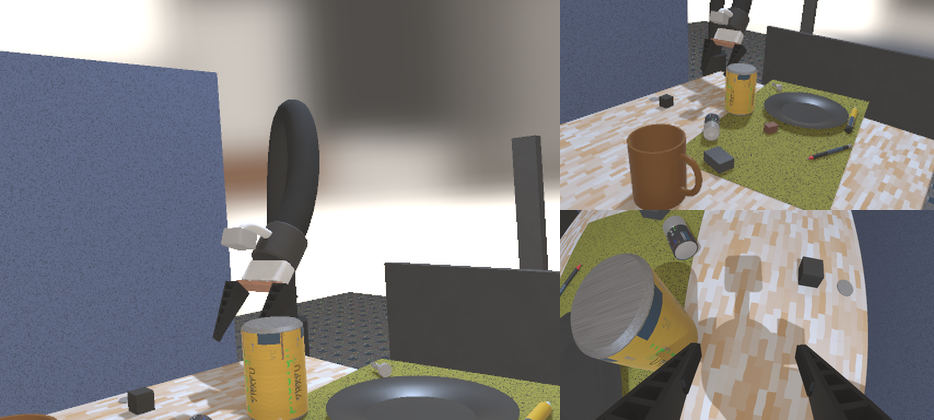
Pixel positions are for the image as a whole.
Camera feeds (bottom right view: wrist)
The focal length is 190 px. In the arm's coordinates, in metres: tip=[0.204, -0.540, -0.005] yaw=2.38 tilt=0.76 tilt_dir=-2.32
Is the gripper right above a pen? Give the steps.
Pen: pixel (569, 279)
Going straight down, the gripper lands at: (749, 362)
Gap right in the picture ≈ -0.320 m
Gap up in the picture ≈ 0.114 m
Picture right, in the arm's axes = (cos(yaw), sin(yaw)) = (cos(2.38), sin(2.38)) = (-0.724, 0.690)
Picture up, in the arm's axes = (-sin(yaw), cos(yaw)) = (-0.690, -0.724)
Move = gap right · picture right + gap up · picture up = -0.320 · (-0.724, 0.690) + 0.114 · (-0.690, -0.724) = (0.153, -0.303) m
Goal = tip + move = (0.204, -0.540) + (0.153, -0.303) = (0.357, -0.843) m
Length of the move = √(0.153² + (-0.303)²) = 0.339 m
Lined up (within 0.02 m)? 0.339 ≥ 0.02, so no
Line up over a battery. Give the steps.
Battery: pixel (679, 238)
Going straight down, the gripper lands at: (749, 362)
Gap right in the picture ≈ -0.085 m
Gap up in the picture ≈ 0.137 m
Picture right, in the arm's axes = (cos(yaw), sin(yaw)) = (cos(2.38), sin(2.38)) = (-0.724, 0.690)
Picture up, in the arm's axes = (-sin(yaw), cos(yaw)) = (-0.690, -0.724)
Move = gap right · picture right + gap up · picture up = -0.085 · (-0.724, 0.690) + 0.137 · (-0.690, -0.724) = (-0.033, -0.158) m
Goal = tip + move = (0.204, -0.540) + (-0.033, -0.158) = (0.171, -0.698) m
Length of the move = √((-0.033)² + (-0.158)²) = 0.161 m
Lined up before moving (within 0.02 m)? 0.161 ≥ 0.02, so no
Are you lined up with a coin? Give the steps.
Coin: pixel (844, 287)
Going straight down, the gripper lands at: (749, 362)
Gap right in the picture ≈ 0.120 m
Gap up in the picture ≈ 0.089 m
Picture right, in the arm's axes = (cos(yaw), sin(yaw)) = (cos(2.38), sin(2.38)) = (-0.724, 0.690)
Picture up, in the arm's axes = (-sin(yaw), cos(yaw)) = (-0.690, -0.724)
Move = gap right · picture right + gap up · picture up = 0.120 · (-0.724, 0.690) + 0.089 · (-0.690, -0.724) = (-0.148, 0.018) m
Goal = tip + move = (0.204, -0.540) + (-0.148, 0.018) = (0.056, -0.522) m
Length of the move = √((-0.148)² + 0.018²) = 0.149 m
Lined up (within 0.02 m)? 0.149 ≥ 0.02, so no
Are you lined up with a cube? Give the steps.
Cube: pixel (811, 272)
Going straight down, the gripper lands at: (749, 362)
Gap right in the picture ≈ 0.067 m
Gap up in the picture ≈ 0.092 m
Picture right, in the arm's axes = (cos(yaw), sin(yaw)) = (cos(2.38), sin(2.38)) = (-0.724, 0.690)
Picture up, in the arm's axes = (-sin(yaw), cos(yaw)) = (-0.690, -0.724)
Move = gap right · picture right + gap up · picture up = 0.067 · (-0.724, 0.690) + 0.092 · (-0.690, -0.724) = (-0.112, -0.020) m
Goal = tip + move = (0.204, -0.540) + (-0.112, -0.020) = (0.092, -0.560) m
Length of the move = √((-0.112)² + (-0.020)²) = 0.114 m
Lined up (within 0.02 m)? 0.114 ≥ 0.02, so no
